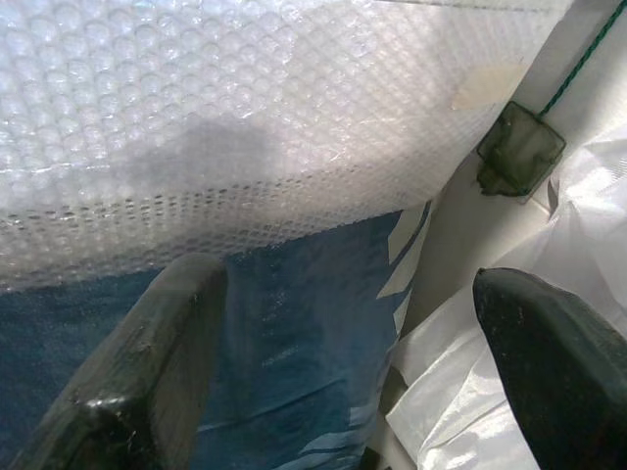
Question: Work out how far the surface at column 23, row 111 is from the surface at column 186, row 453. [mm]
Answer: Best guess: 148 mm.

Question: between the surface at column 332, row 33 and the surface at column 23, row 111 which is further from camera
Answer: The surface at column 332, row 33 sits farther back.

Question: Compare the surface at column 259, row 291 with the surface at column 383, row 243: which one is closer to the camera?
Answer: The closer one is the surface at column 259, row 291.

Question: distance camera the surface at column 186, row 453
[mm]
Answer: Close to 74 mm.

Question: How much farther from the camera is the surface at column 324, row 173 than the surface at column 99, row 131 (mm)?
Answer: The surface at column 324, row 173 is farther by 89 mm.

